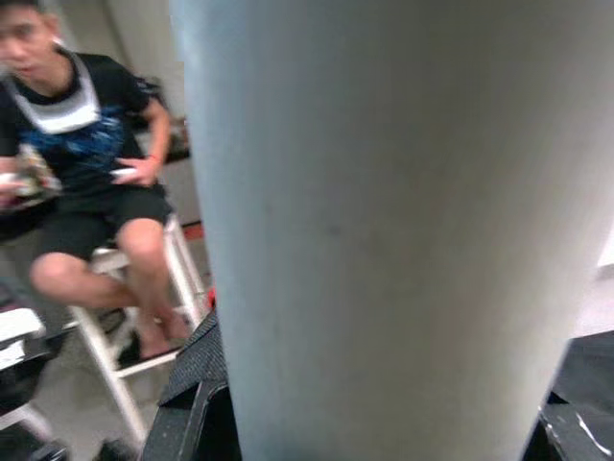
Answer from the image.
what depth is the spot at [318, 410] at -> I'd estimate 5.6cm.
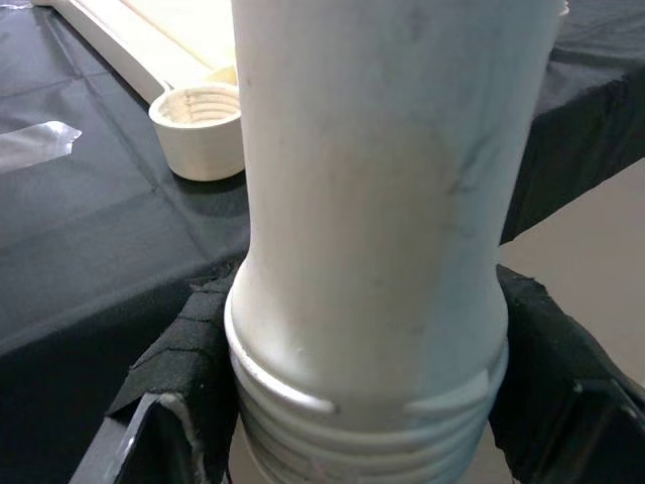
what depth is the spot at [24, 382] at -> I'd estimate 16.3cm.
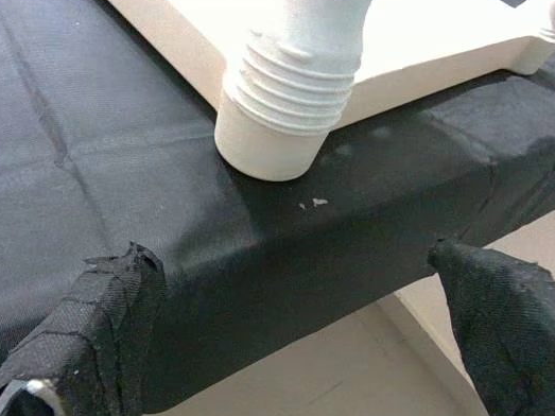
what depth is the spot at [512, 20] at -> I'd estimate 37.3cm.
